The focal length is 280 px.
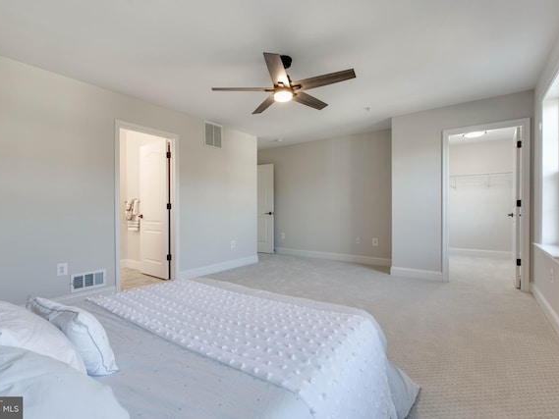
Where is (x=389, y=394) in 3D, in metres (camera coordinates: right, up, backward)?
(0.51, -0.87, -1.34)

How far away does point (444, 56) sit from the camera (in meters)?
2.73

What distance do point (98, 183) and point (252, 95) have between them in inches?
83.1

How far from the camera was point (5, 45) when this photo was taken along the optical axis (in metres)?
2.35

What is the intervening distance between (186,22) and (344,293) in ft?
10.7

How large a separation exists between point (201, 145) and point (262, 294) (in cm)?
334

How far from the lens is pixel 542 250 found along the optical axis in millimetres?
2931

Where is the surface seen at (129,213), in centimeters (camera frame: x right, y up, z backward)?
(-274, -7, -500)

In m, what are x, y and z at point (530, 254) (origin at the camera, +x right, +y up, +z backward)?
(3.10, -0.56, -3.61)

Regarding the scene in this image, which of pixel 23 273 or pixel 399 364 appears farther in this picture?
pixel 23 273

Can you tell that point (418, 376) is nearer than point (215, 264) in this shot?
Yes

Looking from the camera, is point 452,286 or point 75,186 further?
point 452,286

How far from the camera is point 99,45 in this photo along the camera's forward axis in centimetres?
239

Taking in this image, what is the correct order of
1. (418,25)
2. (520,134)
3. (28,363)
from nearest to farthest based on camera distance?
(28,363)
(418,25)
(520,134)

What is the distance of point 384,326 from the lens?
2603 millimetres

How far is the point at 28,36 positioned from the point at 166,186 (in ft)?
7.36

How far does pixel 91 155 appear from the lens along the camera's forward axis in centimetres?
313

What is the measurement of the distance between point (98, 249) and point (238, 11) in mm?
2884

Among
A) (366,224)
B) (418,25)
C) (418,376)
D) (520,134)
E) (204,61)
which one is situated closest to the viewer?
(418,376)

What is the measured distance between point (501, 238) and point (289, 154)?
15.6 ft

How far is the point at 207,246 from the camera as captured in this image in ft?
15.0

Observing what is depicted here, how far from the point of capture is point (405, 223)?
14.5ft

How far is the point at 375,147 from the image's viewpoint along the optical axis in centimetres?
542
